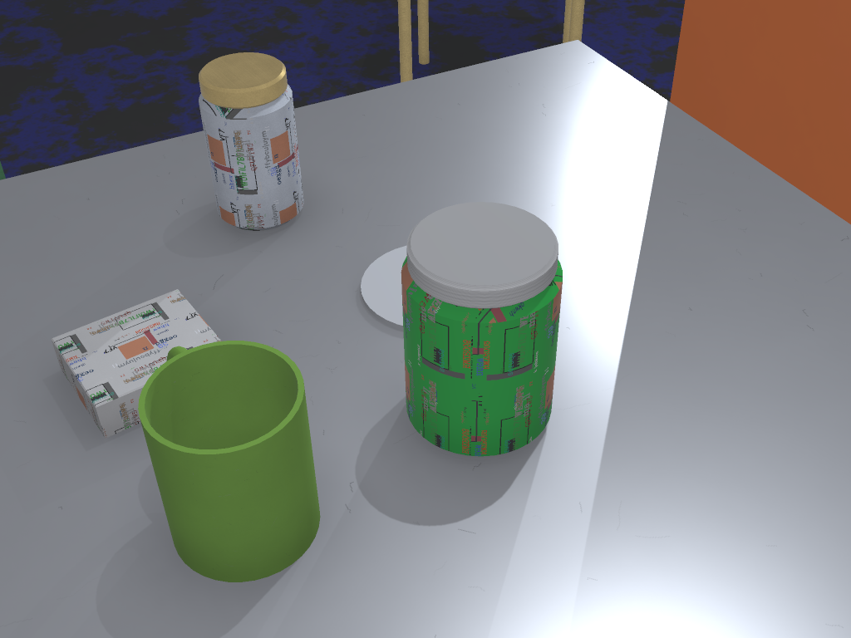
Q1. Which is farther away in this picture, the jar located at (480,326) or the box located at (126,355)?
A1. The box.

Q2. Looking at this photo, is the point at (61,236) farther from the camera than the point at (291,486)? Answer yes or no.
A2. Yes.

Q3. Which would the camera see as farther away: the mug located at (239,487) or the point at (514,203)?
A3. The point at (514,203).

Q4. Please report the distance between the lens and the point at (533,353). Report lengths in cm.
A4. Approximately 54.7 centimetres.

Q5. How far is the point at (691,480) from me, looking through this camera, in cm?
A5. Approximately 57.6 centimetres.

